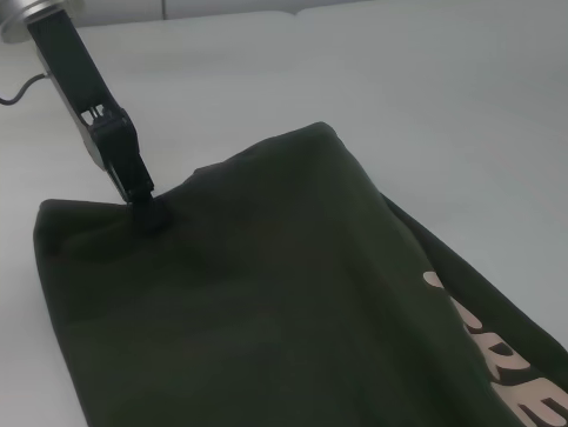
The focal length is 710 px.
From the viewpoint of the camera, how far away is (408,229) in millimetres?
507

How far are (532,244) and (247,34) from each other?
442mm

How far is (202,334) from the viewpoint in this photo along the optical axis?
0.422 metres

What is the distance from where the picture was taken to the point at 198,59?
757mm

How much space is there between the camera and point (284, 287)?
457 millimetres

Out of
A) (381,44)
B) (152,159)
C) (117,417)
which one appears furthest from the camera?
(381,44)

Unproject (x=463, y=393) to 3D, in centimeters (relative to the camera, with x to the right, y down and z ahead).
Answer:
(9.5, 9.5, 38.2)

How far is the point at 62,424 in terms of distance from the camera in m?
0.367

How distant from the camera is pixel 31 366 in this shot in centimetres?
39.6

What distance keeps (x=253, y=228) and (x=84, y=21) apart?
0.459 metres

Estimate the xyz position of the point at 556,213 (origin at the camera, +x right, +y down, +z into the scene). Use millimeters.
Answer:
(205, 0, 547)

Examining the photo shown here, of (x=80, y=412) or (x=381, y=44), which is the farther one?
(x=381, y=44)

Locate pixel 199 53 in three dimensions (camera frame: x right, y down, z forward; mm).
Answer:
(-92, -174, 772)

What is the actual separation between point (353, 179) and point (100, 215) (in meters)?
0.185

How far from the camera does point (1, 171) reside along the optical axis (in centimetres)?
55.9

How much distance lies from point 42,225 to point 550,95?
505 millimetres

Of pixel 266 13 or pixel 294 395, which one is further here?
pixel 266 13

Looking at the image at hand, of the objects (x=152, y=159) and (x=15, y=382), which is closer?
(x=15, y=382)

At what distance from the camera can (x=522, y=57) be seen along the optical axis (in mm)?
800

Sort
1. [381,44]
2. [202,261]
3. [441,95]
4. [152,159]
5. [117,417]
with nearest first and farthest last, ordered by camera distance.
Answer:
[117,417]
[202,261]
[152,159]
[441,95]
[381,44]

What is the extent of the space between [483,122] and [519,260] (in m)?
0.206

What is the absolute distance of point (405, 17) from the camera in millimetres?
895

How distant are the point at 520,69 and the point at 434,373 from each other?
18.84 inches
